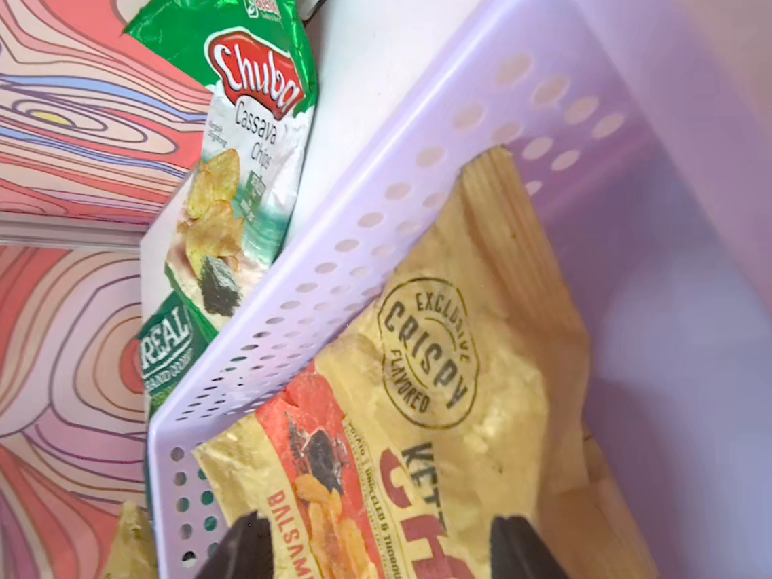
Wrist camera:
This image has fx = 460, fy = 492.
### Does the bag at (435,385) sit on the left-hand side of the gripper in this picture? (Y/N)
N

### After going 94 mm forward, am I still short of the bag? (Y/N)
N

